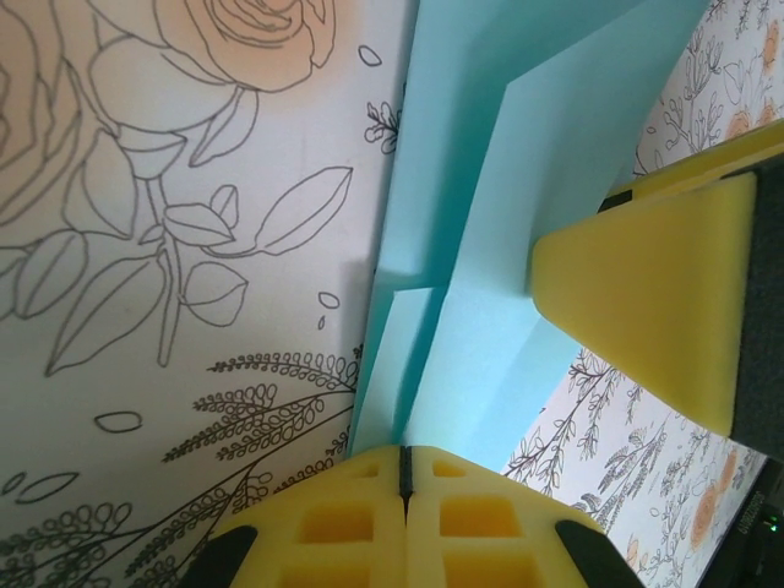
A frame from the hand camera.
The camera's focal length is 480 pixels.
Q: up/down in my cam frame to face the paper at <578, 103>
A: In the picture, up.
